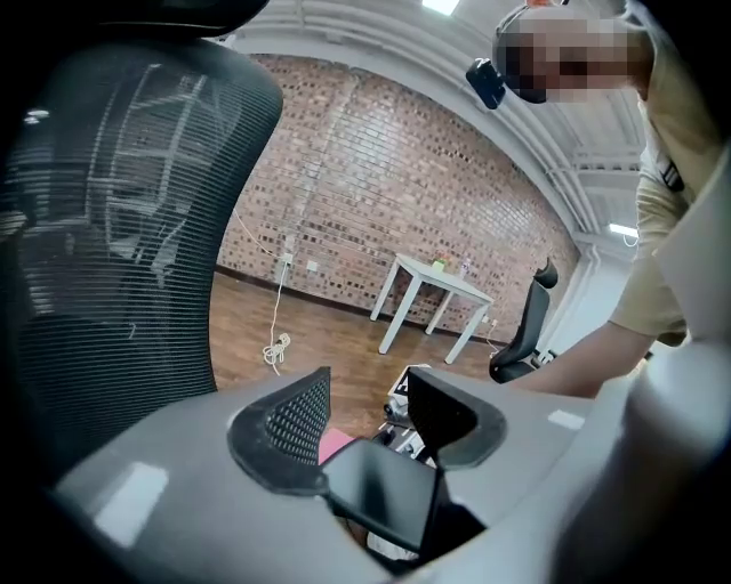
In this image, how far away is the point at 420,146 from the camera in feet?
4.266

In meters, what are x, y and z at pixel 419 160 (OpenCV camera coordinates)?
(0.485, -1.178, 1.350)

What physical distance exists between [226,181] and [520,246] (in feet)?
9.233

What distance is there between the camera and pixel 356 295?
5.739 feet

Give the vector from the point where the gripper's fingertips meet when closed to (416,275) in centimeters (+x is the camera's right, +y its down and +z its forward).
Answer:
(32.7, -13.2, 104.2)

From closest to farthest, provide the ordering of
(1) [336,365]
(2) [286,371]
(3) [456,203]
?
(2) [286,371]
(1) [336,365]
(3) [456,203]

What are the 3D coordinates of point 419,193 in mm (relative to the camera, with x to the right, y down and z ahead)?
(492, -883, 1468)

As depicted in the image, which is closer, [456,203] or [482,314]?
[482,314]

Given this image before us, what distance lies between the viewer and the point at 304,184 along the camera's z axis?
1.311 meters

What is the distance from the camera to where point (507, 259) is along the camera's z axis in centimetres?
187.1

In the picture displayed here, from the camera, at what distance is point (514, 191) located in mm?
1547

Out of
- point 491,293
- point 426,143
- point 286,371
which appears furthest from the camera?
point 491,293

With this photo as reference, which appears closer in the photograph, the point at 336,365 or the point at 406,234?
the point at 336,365

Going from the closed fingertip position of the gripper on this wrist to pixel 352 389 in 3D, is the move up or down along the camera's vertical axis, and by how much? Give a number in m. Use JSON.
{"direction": "down", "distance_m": 0.562}

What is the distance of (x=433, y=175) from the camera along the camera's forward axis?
1415 mm

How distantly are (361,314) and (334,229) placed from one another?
903 millimetres

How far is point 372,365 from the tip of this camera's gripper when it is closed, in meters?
1.204

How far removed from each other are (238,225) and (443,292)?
7.381 ft

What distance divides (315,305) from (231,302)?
768 millimetres

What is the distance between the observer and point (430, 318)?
1.990 metres

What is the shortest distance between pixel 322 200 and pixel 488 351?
2.799m

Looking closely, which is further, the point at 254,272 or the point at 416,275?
the point at 254,272

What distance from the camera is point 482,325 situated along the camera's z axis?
7.213ft

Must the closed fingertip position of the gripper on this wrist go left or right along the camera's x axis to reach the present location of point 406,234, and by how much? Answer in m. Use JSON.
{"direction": "right", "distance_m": 0.364}

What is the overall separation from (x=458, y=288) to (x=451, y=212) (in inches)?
34.51

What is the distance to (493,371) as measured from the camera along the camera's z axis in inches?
35.97

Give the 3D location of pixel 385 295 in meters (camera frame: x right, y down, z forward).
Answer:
(0.185, 0.094, 1.750)
